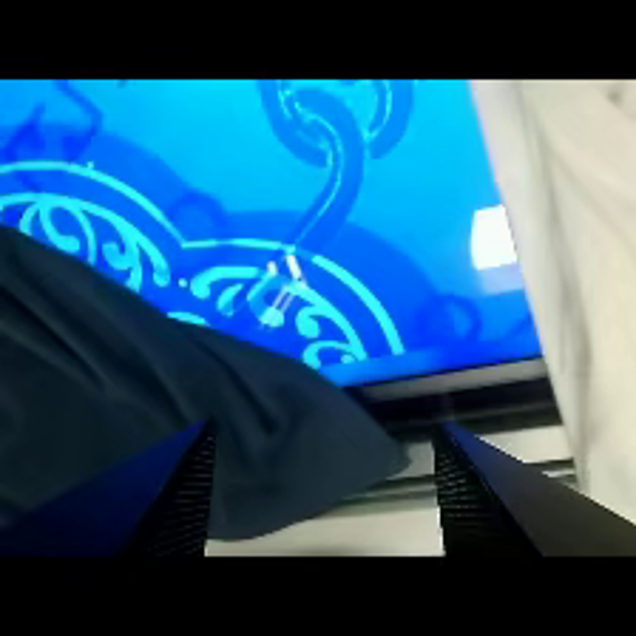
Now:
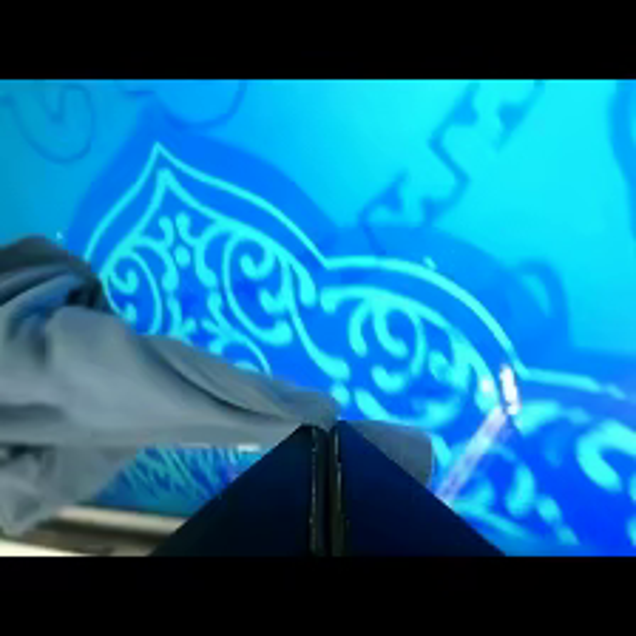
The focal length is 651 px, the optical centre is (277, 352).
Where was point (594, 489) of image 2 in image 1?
[266, 331]
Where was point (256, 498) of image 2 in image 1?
on the gripper
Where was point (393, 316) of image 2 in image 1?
[56, 209]
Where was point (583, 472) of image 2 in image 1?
[254, 318]
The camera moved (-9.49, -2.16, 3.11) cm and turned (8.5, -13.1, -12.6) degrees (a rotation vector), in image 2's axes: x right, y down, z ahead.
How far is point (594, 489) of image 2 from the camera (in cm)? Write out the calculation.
In image 1: (266, 331)
Lens distortion: small
Without the rotation = (266, 331) rotated by (-8.5, 13.1, 12.6) degrees = (411, 443)
Shift in x = 411 - 594 = -183 px
Pixels from centre = 411 - 277 = 134 px
Depth = (focal length * move right - pixels from centre * move ahead) / shift = (651 * (-9.49) - 134 * 3.11) / (-183) = (-6177.99 - 416.74) / (-183) = -6594.73 / (-183) = 36.0 cm
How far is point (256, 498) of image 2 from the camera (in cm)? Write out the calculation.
In image 1: it moves with the camera, so can't triangulate
Depth ≈ 12.4 cm
